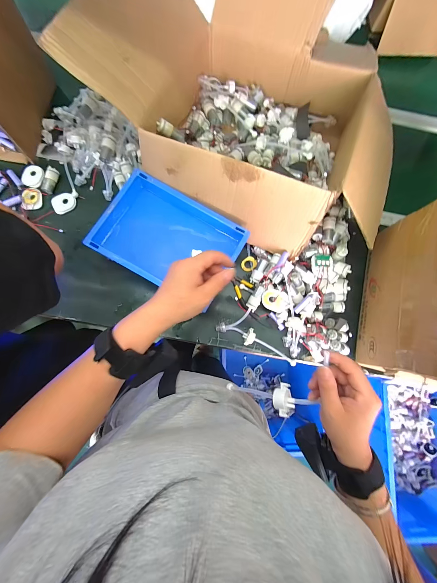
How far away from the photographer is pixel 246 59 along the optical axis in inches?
23.91

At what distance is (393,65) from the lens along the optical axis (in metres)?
0.839

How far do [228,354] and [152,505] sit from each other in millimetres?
1193

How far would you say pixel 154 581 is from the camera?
12.4 cm

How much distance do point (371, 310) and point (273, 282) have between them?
0.232 m

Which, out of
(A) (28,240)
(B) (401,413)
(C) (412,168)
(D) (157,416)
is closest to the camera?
(A) (28,240)

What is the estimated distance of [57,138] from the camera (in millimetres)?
594

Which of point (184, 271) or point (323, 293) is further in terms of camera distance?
point (323, 293)

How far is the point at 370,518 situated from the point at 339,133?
2.771 feet

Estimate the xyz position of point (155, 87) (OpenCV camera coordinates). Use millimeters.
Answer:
(-134, -433, 485)

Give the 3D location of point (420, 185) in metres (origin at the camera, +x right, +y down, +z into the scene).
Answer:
(0.816, -0.430, 0.922)

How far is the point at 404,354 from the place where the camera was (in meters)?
0.405

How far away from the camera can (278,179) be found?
0.438m

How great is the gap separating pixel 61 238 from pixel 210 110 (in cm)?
52.1

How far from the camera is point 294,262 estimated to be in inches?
22.12

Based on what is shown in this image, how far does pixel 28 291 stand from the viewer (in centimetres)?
25.8

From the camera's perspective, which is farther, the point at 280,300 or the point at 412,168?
the point at 412,168

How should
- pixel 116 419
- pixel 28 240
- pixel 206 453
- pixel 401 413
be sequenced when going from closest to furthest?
1. pixel 206 453
2. pixel 28 240
3. pixel 116 419
4. pixel 401 413

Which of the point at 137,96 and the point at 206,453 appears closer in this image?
the point at 206,453

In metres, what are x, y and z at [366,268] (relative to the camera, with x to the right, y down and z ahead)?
(0.397, -0.063, 0.613)

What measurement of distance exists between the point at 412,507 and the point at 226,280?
4.473 feet

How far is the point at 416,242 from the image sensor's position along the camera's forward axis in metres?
0.433

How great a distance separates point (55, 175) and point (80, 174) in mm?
67
